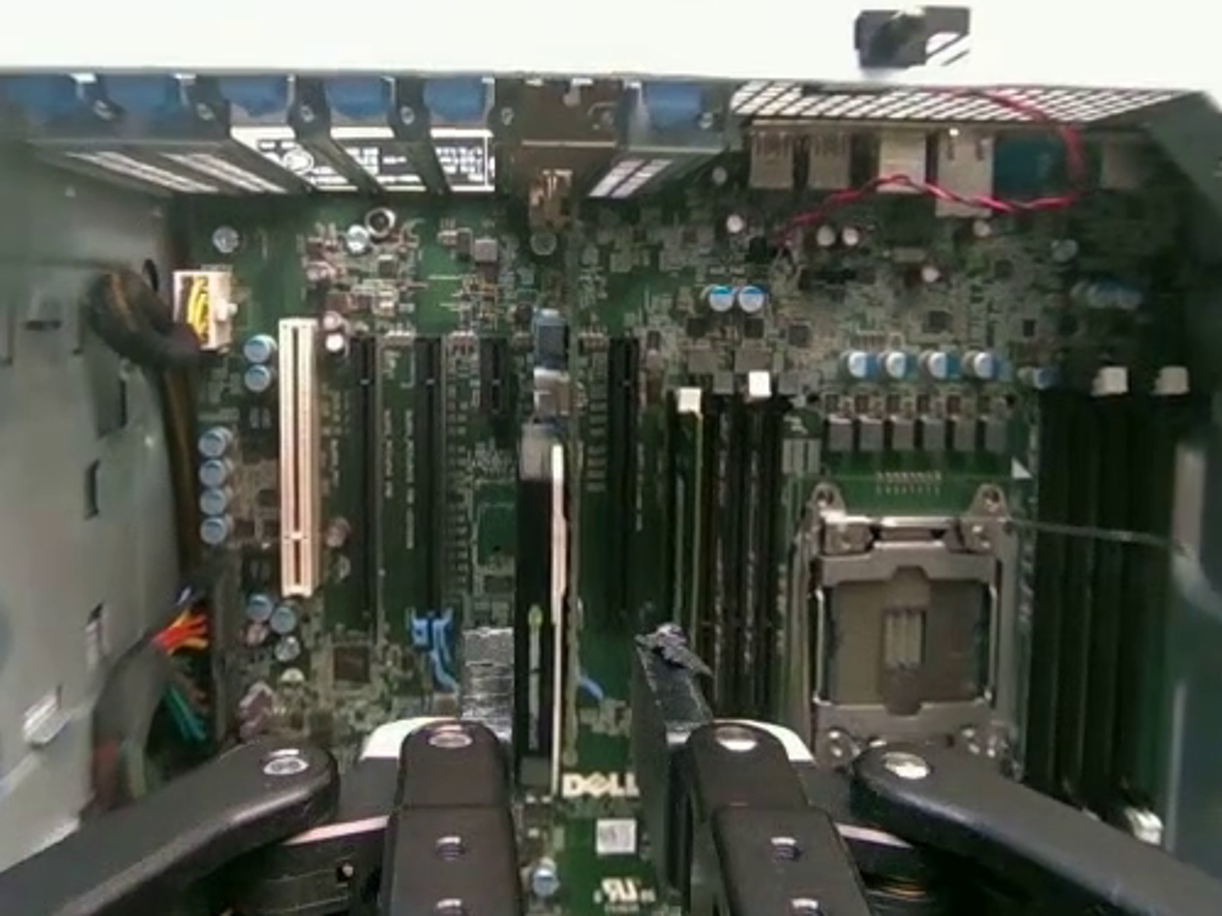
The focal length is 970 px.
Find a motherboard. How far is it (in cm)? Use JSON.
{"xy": [726, 402], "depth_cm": 30.0}
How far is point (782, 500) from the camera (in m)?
0.315
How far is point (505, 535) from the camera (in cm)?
31.3
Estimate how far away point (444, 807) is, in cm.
9.2
